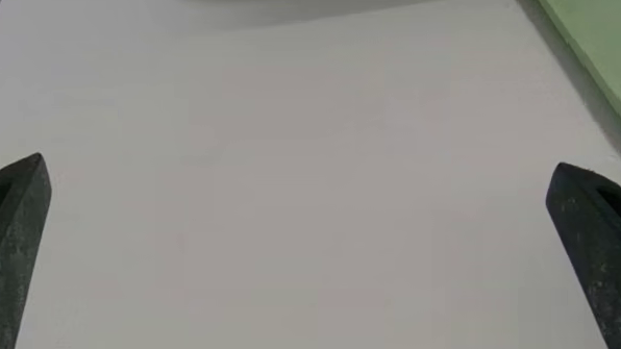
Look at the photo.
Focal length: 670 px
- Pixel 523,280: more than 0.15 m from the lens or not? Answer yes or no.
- yes
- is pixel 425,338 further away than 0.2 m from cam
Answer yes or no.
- yes
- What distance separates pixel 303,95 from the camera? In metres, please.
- about 0.434 m
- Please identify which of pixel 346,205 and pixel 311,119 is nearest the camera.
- pixel 346,205
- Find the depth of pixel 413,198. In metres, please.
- about 0.353 m
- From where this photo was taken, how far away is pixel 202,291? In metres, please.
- about 0.322 m
